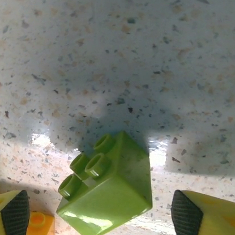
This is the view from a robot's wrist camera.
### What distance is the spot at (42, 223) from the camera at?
Around 11.8 cm

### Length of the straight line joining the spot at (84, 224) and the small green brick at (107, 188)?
Around 2.1 cm

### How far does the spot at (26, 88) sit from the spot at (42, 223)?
Around 7.5 cm

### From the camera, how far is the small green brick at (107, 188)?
Around 7.4 cm

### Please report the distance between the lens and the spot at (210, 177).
Around 10.6 cm

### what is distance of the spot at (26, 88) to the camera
Around 9.7 cm

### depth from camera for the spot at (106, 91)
Around 9.4 cm

